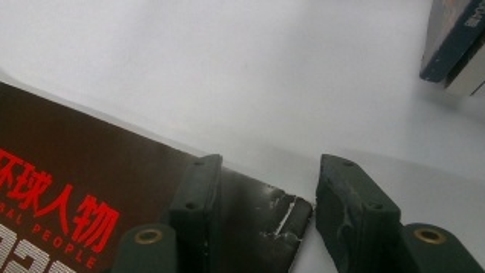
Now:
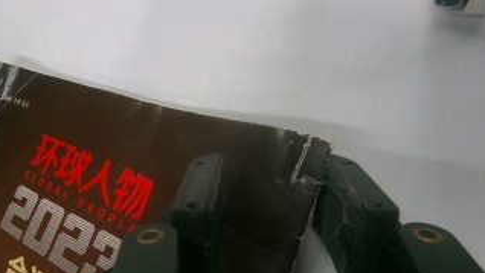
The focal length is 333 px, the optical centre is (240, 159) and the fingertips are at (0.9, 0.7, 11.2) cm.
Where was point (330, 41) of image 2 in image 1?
[314, 97]
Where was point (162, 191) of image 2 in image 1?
[127, 224]
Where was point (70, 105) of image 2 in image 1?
[33, 124]
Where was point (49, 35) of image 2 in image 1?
[17, 43]
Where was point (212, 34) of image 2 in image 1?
[195, 68]
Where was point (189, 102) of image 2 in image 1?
[166, 137]
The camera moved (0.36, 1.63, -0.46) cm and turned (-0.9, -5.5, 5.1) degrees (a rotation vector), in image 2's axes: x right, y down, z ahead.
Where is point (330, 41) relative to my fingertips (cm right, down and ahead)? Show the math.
Match in image 1: (314, 97)
Lens distortion: small
Without the rotation = (314, 97) rotated by (0.9, 5.5, -5.1) degrees = (342, 82)
Shift in y = 82 - 41 = 41 px
Pixels from centre = 82 - 159 = -77 px
Depth = (focal length × move down - pixels from centre × move ahead) / shift = (333 × 1.63 - (-77) × (-0.46)) / 41 = (542.79 - 35.42) / 41 = 507.37 / 41 = 12.4 cm
Right of the camera = (x - centre x) × depth / focal length = (330 - 240) × 12.4 / 333 = 3.4 cm
Down from the camera = (y - centre y) × depth / focal length = (41 - 159) × 12.4 / 333 = -4.4 cm
Offset = (right, down, depth) - fingertips = (3.4, -4.4, 12.4) - (0.9, 0.7, 11.2) = (2.5, -5.1, 1.2) cm
Between the fingers? no
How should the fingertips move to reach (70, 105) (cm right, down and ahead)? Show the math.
Match in image 1: (33, 124)
Lens distortion: small
Without the rotation = (33, 124) rotated by (0.9, 5.5, -5.1) degrees = (72, 137)
Shift in y = 137 - 105 = 32 px
Pixels from centre = 137 - 159 = -22 px
Depth = (focal length × move down - pixels from centre × move ahead) / shift = (333 × 1.63 - (-22) × (-0.46)) / 32 = (542.79 - 10.12) / 32 = 532.67 / 32 = 16.6 cm
Right of the camera = (x - centre x) × depth / focal length = (70 - 240) × 16.6 / 333 = -8.5 cm
Down from the camera = (y - centre y) × depth / focal length = (105 - 159) × 16.6 / 333 = -2.7 cm
Offset = (right, down, depth) - fingertips = (-8.5, -2.7, 16.6) - (0.9, 0.7, 11.2) = (-9.4, -3.4, 5.4) cm
Between the fingers? no
